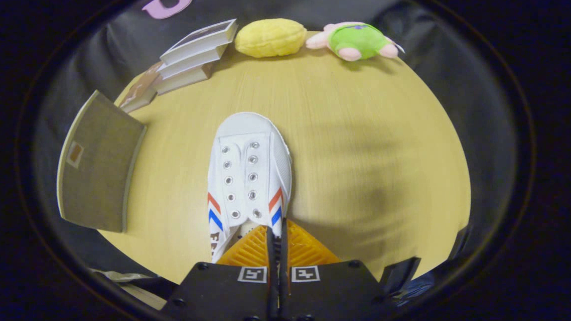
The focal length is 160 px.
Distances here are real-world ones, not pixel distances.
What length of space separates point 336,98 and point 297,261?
263 millimetres

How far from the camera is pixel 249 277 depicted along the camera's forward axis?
0.059 meters

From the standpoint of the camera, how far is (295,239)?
0.367 feet

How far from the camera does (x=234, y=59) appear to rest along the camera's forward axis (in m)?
0.329

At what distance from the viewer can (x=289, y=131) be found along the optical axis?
0.761ft

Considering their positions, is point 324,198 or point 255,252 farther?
point 324,198

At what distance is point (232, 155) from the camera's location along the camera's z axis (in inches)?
6.51

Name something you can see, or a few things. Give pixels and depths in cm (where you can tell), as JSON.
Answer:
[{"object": "white shoe", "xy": [249, 175], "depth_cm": 15.4}, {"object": "round wooden counter", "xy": [345, 125], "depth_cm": 22.6}, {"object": "grey-brown flat panel", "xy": [97, 167]}, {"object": "yellow plush", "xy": [270, 37]}]

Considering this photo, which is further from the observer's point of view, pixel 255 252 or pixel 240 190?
pixel 240 190

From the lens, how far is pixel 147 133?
269 millimetres

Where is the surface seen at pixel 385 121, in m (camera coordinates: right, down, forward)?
(0.164, -0.072, 0.223)

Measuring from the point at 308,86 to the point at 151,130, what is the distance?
0.353 metres

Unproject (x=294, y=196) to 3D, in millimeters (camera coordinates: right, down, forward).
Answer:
(11, 51, 195)

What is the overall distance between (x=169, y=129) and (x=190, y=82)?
0.150m

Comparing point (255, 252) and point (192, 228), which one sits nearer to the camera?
point (255, 252)

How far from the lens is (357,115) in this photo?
0.231 meters

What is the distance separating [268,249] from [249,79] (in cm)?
32.7

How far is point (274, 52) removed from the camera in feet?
0.940
